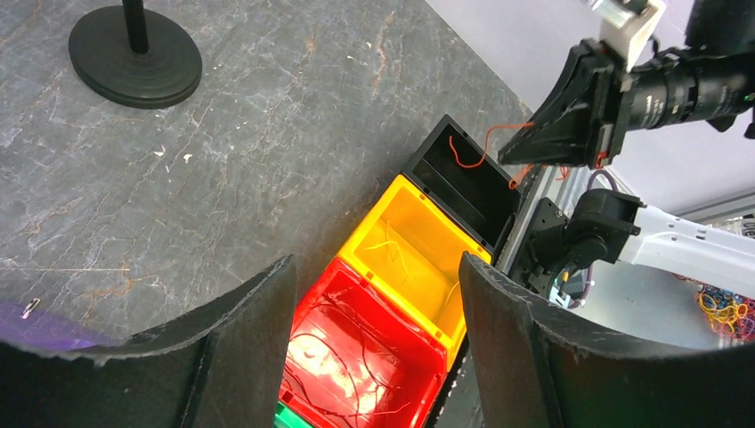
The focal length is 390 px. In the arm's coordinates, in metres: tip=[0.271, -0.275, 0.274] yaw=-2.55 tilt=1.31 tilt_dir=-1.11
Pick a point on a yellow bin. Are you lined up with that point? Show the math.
Yellow bin: at (404, 245)
Where the gripper would land, going straight down: (262, 332)
Gap right in the image ≈ 0.157 m
Gap up in the image ≈ 0.110 m
Image right, in the arm's axes = (cos(yaw), sin(yaw)) = (cos(-2.55), sin(-2.55)) = (-0.830, -0.558)
Image up, in the arm's axes = (-sin(yaw), cos(yaw)) = (0.558, -0.830)
Move = gap right · image right + gap up · image up = 0.157 · (-0.830, -0.558) + 0.110 · (0.558, -0.830) = (-0.069, -0.179) m
New position = tip + move = (0.271, -0.275) + (-0.069, -0.179) = (0.202, -0.454) m
Length of the move = √((-0.069)² + (-0.179)²) = 0.192 m
Lined up (within 0.02 m)? 0.192 ≥ 0.02, so no
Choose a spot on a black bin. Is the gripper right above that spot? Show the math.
Black bin: at (470, 192)
Where the gripper would land, going straight down: (262, 332)
Gap right in the image ≈ 0.258 m
Gap up in the image ≈ 0.200 m
Image right, in the arm's axes = (cos(yaw), sin(yaw)) = (cos(-2.55), sin(-2.55)) = (-0.830, -0.558)
Image up, in the arm's axes = (-sin(yaw), cos(yaw)) = (0.558, -0.830)
Move = gap right · image right + gap up · image up = 0.258 · (-0.830, -0.558) + 0.200 · (0.558, -0.830) = (-0.103, -0.310) m
New position = tip + move = (0.271, -0.275) + (-0.103, -0.310) = (0.168, -0.585) m
Length of the move = √((-0.103)² + (-0.310)²) = 0.327 m
Lined up (within 0.02 m)? 0.327 ≥ 0.02, so no
